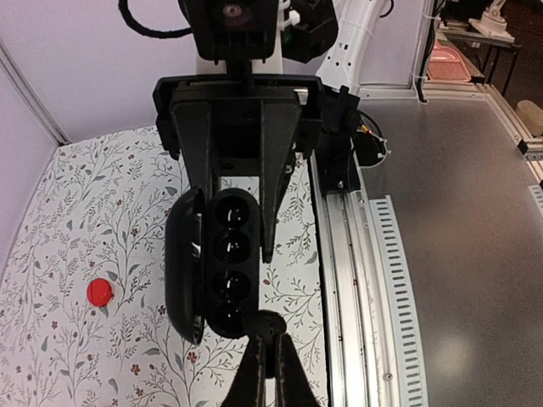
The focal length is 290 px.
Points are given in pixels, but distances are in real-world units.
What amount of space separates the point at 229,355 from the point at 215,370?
29 millimetres

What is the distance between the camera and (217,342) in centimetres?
36.6

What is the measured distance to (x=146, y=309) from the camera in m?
0.404

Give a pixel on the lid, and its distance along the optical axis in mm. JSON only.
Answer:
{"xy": [182, 263], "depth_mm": 105}

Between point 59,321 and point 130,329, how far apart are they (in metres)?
0.164

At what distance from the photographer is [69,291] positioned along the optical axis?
1.416 feet

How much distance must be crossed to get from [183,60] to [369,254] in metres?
0.552

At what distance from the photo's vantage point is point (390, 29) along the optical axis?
51.7 cm

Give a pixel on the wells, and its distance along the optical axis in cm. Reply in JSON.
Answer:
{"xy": [227, 288], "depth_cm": 11.9}

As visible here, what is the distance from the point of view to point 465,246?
39.2 cm

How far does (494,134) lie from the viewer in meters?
0.517

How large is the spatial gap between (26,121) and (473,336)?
3.583 feet

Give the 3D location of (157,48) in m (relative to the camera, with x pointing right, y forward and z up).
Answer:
(-0.249, 0.554, 0.336)

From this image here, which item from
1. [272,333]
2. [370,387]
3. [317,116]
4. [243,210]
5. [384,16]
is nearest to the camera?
[272,333]

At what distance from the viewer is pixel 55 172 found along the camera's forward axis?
628 mm

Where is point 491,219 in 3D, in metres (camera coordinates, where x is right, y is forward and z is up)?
(0.395, 0.408, -0.035)

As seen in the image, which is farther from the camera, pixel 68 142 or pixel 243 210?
pixel 68 142

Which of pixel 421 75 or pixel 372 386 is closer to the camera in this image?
pixel 372 386

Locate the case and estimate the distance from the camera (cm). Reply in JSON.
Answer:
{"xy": [231, 227], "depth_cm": 12.2}

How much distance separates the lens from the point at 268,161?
0.135m
